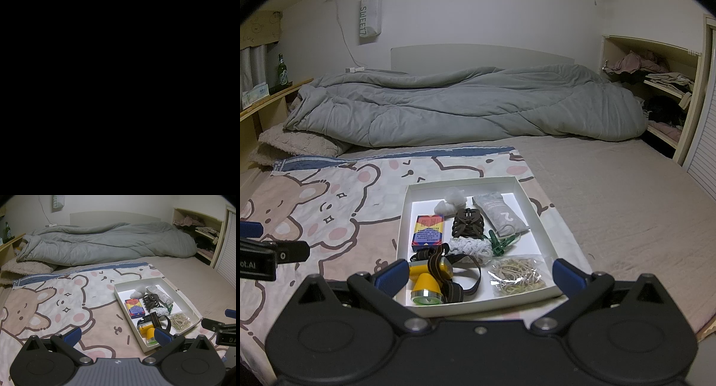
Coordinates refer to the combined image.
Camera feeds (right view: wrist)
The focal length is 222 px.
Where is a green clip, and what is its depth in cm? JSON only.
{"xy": [502, 243], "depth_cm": 41.0}
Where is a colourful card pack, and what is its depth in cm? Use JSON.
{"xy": [429, 231], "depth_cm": 43.7}
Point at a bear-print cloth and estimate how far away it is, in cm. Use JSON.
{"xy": [329, 208], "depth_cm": 50.3}
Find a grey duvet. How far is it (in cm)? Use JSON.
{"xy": [466, 104], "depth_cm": 83.4}
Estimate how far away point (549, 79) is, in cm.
102.9
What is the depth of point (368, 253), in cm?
39.9
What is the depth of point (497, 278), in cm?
35.4
